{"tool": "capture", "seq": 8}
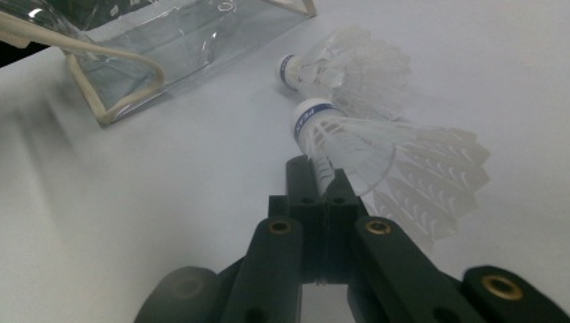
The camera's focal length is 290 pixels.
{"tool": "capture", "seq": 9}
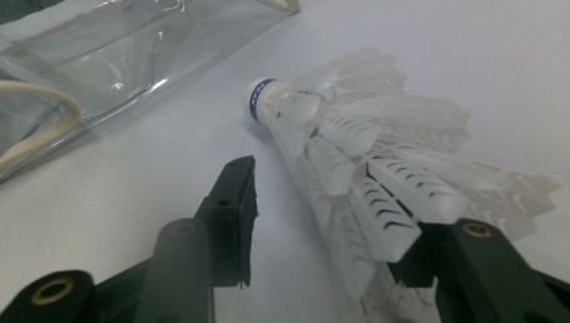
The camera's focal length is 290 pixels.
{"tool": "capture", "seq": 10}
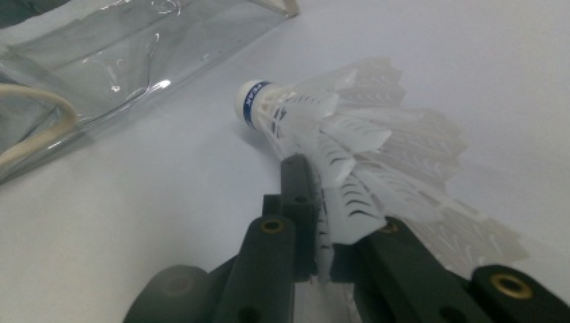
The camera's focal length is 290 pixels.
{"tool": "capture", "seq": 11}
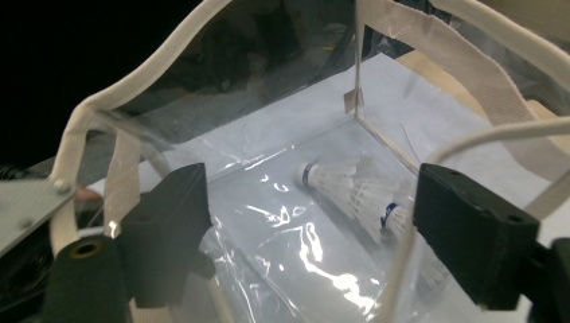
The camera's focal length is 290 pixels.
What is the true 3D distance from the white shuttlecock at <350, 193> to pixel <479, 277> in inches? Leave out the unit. 9.5
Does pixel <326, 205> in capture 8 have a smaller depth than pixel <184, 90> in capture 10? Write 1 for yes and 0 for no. 1
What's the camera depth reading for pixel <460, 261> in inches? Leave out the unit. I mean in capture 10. 3.6
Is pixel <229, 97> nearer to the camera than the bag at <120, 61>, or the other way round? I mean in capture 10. pixel <229, 97>
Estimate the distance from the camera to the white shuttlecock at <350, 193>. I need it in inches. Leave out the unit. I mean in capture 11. 12.2
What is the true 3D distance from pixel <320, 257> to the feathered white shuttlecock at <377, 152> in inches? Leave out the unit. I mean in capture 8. 2.3
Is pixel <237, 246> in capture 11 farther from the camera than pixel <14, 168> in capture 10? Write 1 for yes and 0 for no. 1
